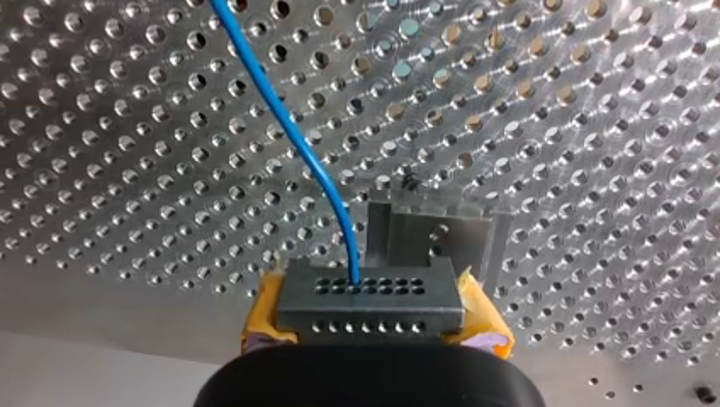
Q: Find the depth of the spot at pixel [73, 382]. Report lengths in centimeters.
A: Approximately 38.4 cm.
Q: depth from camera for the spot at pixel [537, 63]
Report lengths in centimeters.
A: About 24.1 cm from the camera.
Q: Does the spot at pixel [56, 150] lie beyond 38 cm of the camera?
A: no
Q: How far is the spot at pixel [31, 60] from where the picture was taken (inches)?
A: Looks like 10.2 in.
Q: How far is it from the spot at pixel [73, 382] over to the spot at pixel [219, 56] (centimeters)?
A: It comes to 28.2 cm.
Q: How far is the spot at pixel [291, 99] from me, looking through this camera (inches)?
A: Close to 10.2 in.
